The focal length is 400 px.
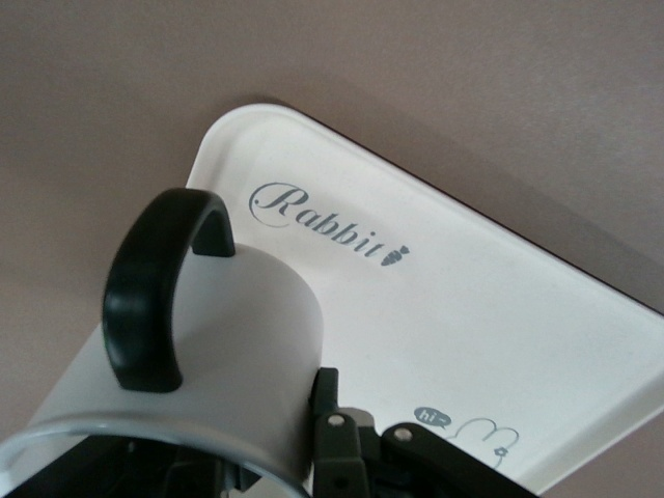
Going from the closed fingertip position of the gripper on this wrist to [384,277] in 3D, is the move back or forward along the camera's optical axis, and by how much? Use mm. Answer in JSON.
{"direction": "forward", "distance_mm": 57}

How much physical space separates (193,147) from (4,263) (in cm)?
14.5

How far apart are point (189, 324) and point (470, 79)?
0.15 metres

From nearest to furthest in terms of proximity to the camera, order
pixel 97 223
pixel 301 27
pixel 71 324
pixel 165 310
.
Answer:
pixel 165 310 < pixel 301 27 < pixel 97 223 < pixel 71 324

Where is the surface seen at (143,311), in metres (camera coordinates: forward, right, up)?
(0.090, -0.043, -0.013)

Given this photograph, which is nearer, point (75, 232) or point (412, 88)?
point (412, 88)

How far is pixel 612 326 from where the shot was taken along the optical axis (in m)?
0.23

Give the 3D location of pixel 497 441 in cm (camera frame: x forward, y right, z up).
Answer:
(28.3, 11.5, -13.3)

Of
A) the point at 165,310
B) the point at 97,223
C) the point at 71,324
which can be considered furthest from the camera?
the point at 71,324

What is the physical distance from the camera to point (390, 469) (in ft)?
0.35

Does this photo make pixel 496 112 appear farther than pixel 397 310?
No

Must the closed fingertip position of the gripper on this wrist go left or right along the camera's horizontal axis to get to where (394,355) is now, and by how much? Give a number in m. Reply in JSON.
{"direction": "right", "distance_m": 0.047}

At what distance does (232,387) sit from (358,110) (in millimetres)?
132

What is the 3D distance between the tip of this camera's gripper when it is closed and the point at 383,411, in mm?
128

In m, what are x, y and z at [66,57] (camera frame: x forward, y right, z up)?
(0.181, -0.122, 0.089)

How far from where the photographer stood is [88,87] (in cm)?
18.6

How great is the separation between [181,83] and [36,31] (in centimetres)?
6.5

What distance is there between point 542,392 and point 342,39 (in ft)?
0.79

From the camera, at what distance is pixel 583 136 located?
182mm

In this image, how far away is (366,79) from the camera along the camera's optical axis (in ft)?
0.58

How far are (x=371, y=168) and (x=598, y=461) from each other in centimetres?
27.1

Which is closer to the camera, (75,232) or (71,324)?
(75,232)

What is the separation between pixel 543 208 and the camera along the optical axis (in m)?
0.20

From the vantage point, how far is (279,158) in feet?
0.62

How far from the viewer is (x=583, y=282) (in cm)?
21.5

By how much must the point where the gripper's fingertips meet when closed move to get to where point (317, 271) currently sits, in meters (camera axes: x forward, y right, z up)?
(0.056, 0.001, 0.052)

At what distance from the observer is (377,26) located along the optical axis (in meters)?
0.17
